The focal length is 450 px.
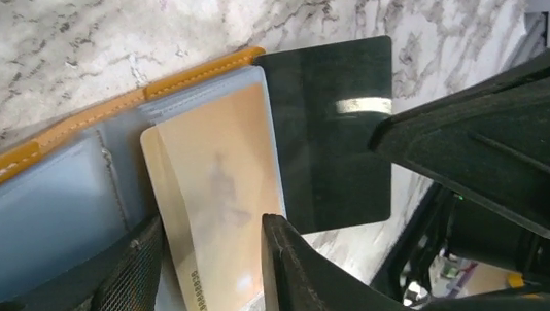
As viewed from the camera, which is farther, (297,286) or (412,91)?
(412,91)

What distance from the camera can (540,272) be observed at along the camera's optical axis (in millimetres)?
330

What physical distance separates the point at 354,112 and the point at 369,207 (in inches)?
1.81

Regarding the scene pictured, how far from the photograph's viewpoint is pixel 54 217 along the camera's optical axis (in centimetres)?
11.4

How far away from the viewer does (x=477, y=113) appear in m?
0.178

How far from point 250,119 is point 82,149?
2.49 inches

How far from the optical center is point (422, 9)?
0.306 meters

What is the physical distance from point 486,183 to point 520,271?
0.199 m

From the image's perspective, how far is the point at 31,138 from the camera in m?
0.116

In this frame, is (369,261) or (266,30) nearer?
(266,30)

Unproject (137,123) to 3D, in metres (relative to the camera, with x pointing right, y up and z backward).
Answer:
(-0.042, 0.010, -0.134)

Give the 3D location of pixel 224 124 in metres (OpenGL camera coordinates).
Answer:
(-0.018, 0.011, -0.153)

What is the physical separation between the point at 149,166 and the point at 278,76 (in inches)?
2.60

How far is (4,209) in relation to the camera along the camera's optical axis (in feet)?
0.334

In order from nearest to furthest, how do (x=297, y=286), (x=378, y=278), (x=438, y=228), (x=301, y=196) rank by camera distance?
(x=297, y=286), (x=301, y=196), (x=378, y=278), (x=438, y=228)

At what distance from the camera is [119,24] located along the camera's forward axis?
133mm

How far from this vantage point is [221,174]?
0.514 ft

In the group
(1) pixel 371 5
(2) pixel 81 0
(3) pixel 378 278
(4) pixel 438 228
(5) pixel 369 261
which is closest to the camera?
(2) pixel 81 0

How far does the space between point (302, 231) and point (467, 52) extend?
26.4cm

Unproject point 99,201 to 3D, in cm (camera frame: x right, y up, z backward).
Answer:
(-5.1, -1.3, -12.5)

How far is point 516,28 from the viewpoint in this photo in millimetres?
502

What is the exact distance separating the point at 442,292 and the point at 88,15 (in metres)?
0.399

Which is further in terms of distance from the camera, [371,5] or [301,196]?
[371,5]
